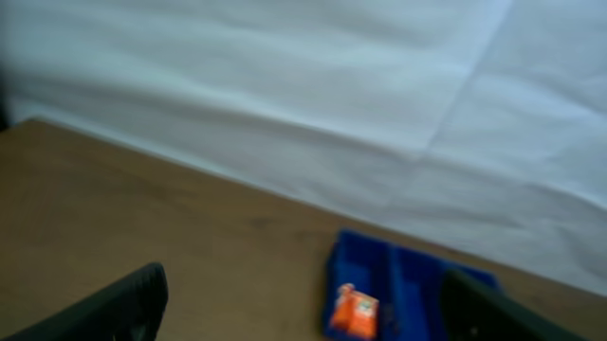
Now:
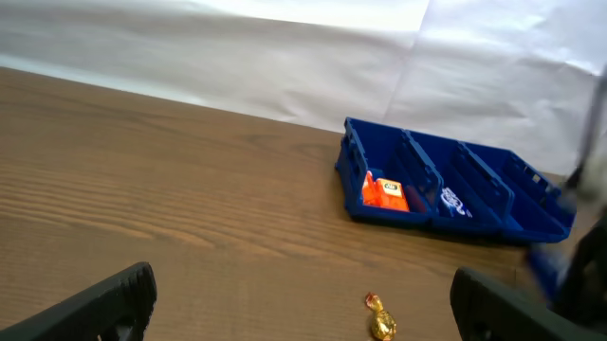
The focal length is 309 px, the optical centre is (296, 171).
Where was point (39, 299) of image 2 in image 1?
out of view
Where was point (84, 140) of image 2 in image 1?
[119, 223]
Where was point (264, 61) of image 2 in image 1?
[279, 151]
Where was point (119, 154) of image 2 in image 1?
[144, 241]
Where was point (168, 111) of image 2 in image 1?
[192, 182]
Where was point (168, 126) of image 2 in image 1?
[189, 204]
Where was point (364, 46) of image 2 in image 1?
[372, 154]
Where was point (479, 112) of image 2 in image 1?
[479, 219]
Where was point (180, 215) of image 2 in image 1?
[182, 318]
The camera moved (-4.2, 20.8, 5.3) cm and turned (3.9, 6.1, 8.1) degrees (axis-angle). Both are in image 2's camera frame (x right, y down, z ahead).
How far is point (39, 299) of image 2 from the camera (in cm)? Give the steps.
Match in image 1: out of view, so can't triangulate
Depth ≈ 23.4 cm
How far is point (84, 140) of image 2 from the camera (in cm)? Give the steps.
Match in image 1: (119, 223)
Lens distortion: small
Corrected for the turn = (119, 223) rotated by (-3.9, -6.1, -8.1) degrees = (80, 279)
Parallax in y = 279 - 140 = 139 px
Pixels from centre = 279 - 171 = 108 px
Depth = (focal length · move down - pixels from centre · move ahead) / parallax = (309 · 20.8 - 108 · 5.3) / 139 = (6427.2 - 572.4) / 139 = 5854.8 / 139 = 42.1 cm
